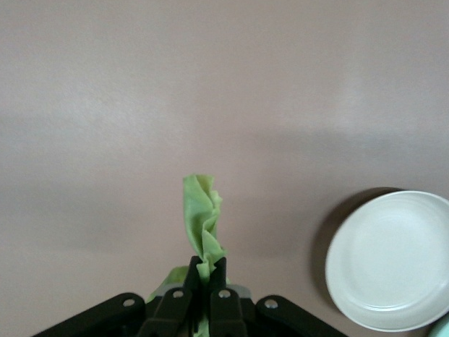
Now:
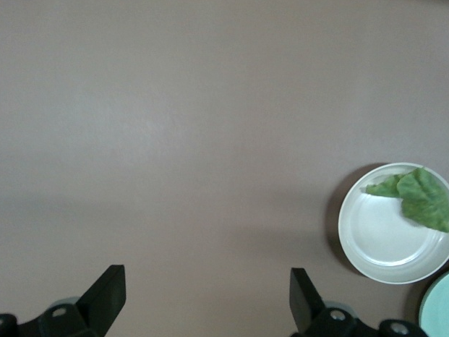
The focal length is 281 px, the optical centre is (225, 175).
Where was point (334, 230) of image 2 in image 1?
[318, 271]
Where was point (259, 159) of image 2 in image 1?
[223, 192]
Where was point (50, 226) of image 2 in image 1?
out of view
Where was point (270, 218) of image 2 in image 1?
[240, 261]
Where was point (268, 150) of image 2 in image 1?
[235, 180]
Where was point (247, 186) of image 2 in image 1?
hidden
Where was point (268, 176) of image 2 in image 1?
[236, 213]
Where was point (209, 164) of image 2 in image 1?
[160, 202]
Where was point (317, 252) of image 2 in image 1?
[299, 297]
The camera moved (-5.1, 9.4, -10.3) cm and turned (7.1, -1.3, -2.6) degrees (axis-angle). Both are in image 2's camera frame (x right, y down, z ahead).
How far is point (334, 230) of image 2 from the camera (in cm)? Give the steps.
Match in image 1: (318, 271)
Lens distortion: small
Without the rotation = (318, 271) rotated by (-7.1, 1.3, 2.6) degrees = (325, 317)
Disparity in y = 317 − 230 = 87 px
Pixels from centre = 317 − 175 = 142 px
Depth = (focal length × move down − pixels from centre × move ahead) ÷ disparity = (281 × 9.4 − 142 × (-10.3)) ÷ 87 = (2641.4 − (-1462.6)) ÷ 87 = 4104 ÷ 87 = 47.2 cm
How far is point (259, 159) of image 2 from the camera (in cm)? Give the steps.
Match in image 1: (223, 192)
Lens distortion: small
Without the rotation = (223, 192) rotated by (-7.1, 1.3, 2.6) degrees = (228, 227)
Disparity in y = 227 − 159 = 68 px
Pixels from centre = 227 − 175 = 52 px
Depth = (focal length × move down − pixels from centre × move ahead) ÷ disparity = (281 × 9.4 − 52 × (-10.3)) ÷ 68 = (2641.4 − (-535.6)) ÷ 68 = 3177 ÷ 68 = 46.7 cm
